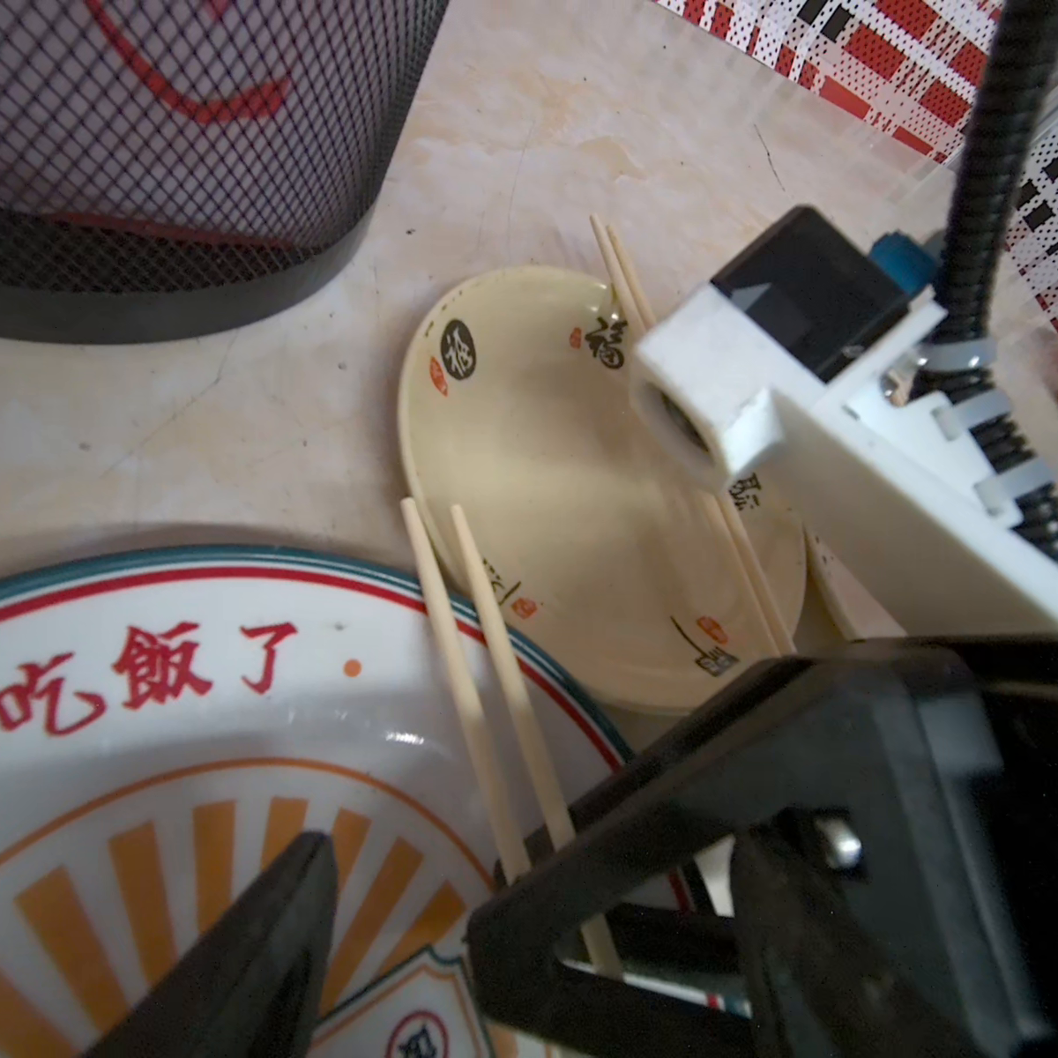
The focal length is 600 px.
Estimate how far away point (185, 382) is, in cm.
15.3
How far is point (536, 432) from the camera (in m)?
0.196
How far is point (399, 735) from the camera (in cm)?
13.3
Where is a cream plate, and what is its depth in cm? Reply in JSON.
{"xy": [606, 548], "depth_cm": 19.0}
